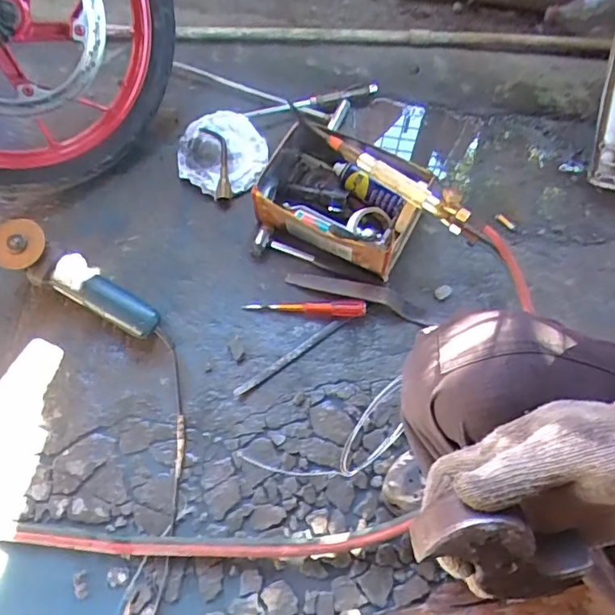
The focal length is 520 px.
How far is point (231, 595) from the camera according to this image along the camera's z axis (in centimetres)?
70.6

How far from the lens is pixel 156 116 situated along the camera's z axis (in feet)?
3.345

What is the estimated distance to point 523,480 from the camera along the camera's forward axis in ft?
0.950

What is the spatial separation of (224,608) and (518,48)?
117.1 cm

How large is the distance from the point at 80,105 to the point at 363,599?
35.26 inches

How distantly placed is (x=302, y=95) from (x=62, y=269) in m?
0.588

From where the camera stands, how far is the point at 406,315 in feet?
2.797

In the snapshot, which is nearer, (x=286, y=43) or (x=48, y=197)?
(x=48, y=197)

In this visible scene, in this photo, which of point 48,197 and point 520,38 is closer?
point 48,197

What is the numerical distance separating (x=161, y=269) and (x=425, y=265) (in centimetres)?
45.5

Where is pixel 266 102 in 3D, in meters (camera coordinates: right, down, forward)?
(-0.083, -0.415, 1.061)

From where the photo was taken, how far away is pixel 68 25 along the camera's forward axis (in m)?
0.794

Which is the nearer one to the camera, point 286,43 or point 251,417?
point 251,417

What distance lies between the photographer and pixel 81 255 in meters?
0.843

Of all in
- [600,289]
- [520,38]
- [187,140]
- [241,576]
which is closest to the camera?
[241,576]

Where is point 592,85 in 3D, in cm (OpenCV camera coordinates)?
(58.7, -45.7, 107.5)

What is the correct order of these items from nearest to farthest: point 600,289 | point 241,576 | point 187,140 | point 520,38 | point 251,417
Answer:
point 241,576, point 251,417, point 600,289, point 187,140, point 520,38

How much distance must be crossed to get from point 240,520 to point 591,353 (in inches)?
21.46

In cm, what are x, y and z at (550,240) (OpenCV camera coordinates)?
(43.4, -11.9, 93.6)

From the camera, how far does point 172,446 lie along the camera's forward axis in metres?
0.779

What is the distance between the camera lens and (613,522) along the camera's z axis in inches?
12.40

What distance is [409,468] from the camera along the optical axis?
0.722m

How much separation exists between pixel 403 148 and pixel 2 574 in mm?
1554
